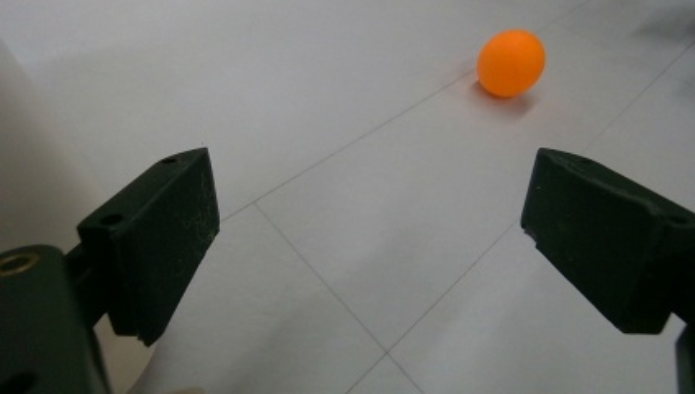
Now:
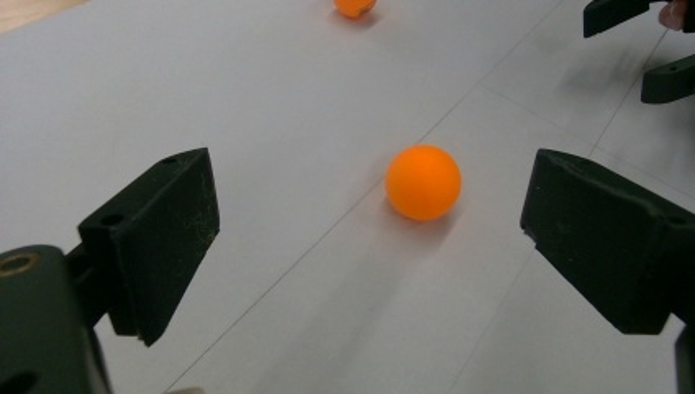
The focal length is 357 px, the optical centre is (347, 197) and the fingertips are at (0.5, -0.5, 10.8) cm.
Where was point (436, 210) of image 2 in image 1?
[523, 80]
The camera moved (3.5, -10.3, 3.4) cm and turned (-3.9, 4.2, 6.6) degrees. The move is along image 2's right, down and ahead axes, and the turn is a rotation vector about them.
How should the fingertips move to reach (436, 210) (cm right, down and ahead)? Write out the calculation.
Same point in image 1: (523, 80)
Lens distortion: small
Without the rotation = (523, 80) rotated by (3.9, -4.2, -6.6) degrees = (480, 39)
Shift in y = 39 - 210 = -171 px
Pixels from centre = 39 - 197 = -158 px
Depth = (focal length * move down - pixels from centre * move ahead) / shift = (357 * (-10.3) - (-158) * 3.4) / (-171) = (-3677.1 - (-537.2)) / (-171) = -3139.9 / (-171) = 18.4 cm
Right of the camera = (x - centre x) * depth / focal length = (436 - 347) * 18.4 / 357 = 4.6 cm
Down from the camera = (y - centre y) * depth / focal length = (210 - 197) * 18.4 / 357 = 0.7 cm
Offset = (right, down, depth) - fingertips = (4.6, 0.7, 18.4) - (0.5, -0.5, 10.8) = (4.1, 1.2, 7.6) cm
Between the fingers? no
